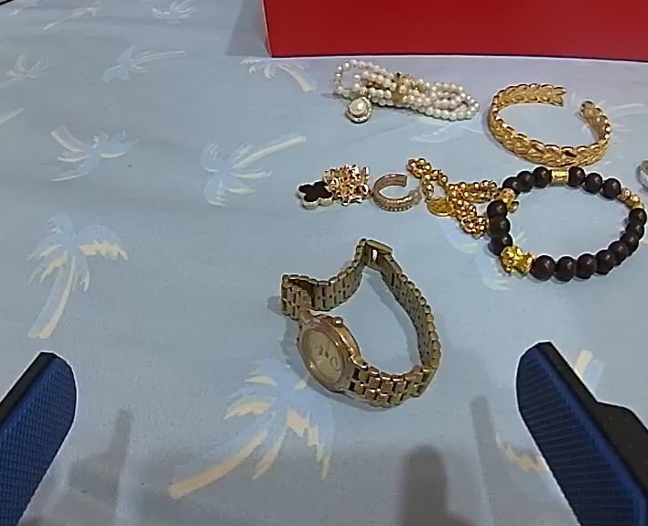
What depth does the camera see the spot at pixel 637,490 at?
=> 6.9 centimeters
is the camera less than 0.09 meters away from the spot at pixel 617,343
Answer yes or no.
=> no
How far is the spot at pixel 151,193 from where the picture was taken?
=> 22.5 centimeters
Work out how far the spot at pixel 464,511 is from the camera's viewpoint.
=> 13.4 centimeters
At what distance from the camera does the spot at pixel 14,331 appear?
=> 17.7 centimeters
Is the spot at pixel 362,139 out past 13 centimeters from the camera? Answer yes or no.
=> yes
